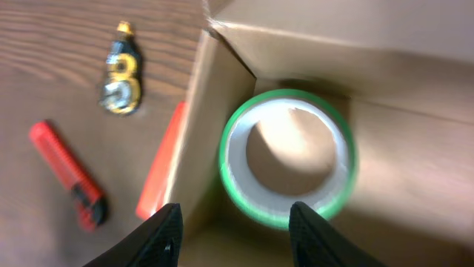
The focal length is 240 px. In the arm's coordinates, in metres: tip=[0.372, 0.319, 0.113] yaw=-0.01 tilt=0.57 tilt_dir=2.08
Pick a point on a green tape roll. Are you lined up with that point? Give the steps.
Green tape roll: pixel (262, 204)
Spot straight below the gripper: (277, 181)
Offset right in the image ≈ -0.004 m
Offset up in the image ≈ -0.011 m
Image right, in the arm's axes = (cos(yaw), sin(yaw)) = (cos(-0.01), sin(-0.01)) = (1.000, -0.010)
Image up, in the arm's axes = (-sin(yaw), cos(yaw)) = (0.010, 1.000)
Move = offset right * image right + offset up * image up = -0.004 * (1.000, -0.010) + (-0.011) * (0.010, 1.000) = (-0.004, -0.011) m
Target = tip + move = (0.372, 0.319) + (-0.004, -0.011) = (0.368, 0.308) m
Distance to move = sqrt((-0.004)^2 + (-0.011)^2) = 0.012 m
Lined up (within 0.02 m)? 0.012 < 0.02, so yes
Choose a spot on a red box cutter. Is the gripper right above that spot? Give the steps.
Red box cutter: pixel (78, 184)
Spot straight below the gripper: (277, 181)
Offset right in the image ≈ -0.215 m
Offset up in the image ≈ -0.013 m
Image right, in the arm's axes = (cos(yaw), sin(yaw)) = (cos(-0.01), sin(-0.01)) = (1.000, -0.010)
Image up, in the arm's axes = (-sin(yaw), cos(yaw)) = (0.010, 1.000)
Move = offset right * image right + offset up * image up = -0.215 * (1.000, -0.010) + (-0.013) * (0.010, 1.000) = (-0.215, -0.011) m
Target = tip + move = (0.372, 0.319) + (-0.215, -0.011) = (0.157, 0.308) m
Distance to move = sqrt((-0.215)^2 + (-0.011)^2) = 0.215 m
Lined up (within 0.02 m)? 0.215 >= 0.02, so no
